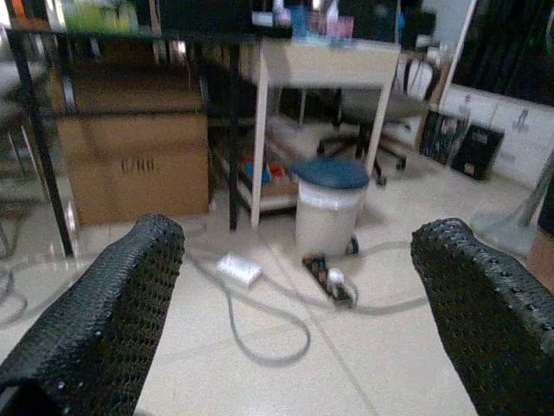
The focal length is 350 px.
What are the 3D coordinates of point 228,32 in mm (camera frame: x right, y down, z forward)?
(-152, -525, 1066)

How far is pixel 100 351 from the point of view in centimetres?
5.8

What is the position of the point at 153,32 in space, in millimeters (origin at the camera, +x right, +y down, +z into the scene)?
(-359, -496, 1004)

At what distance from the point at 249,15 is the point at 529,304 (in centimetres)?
117.1

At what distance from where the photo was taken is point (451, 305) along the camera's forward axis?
0.265 ft

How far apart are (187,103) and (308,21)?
0.500 metres

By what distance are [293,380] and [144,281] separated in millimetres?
871

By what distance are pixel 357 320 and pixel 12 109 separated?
4.347ft

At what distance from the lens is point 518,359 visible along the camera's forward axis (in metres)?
0.062

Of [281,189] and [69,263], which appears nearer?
[69,263]

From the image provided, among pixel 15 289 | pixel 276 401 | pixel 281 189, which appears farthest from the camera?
pixel 281 189

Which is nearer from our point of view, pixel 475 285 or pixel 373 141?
pixel 475 285

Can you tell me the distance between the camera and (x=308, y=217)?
3.900ft

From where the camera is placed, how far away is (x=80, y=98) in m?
1.051

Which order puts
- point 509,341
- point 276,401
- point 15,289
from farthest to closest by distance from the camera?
1. point 15,289
2. point 276,401
3. point 509,341

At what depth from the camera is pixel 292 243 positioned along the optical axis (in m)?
1.310

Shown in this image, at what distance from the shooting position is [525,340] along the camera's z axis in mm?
60

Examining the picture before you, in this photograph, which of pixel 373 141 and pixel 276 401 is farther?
pixel 373 141

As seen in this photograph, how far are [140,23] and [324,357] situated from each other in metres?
1.129

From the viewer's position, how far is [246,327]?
3.164 ft

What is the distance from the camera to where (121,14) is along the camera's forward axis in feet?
3.159

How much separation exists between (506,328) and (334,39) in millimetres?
1312

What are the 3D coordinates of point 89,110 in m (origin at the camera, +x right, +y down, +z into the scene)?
(-0.549, -0.273, 1.013)
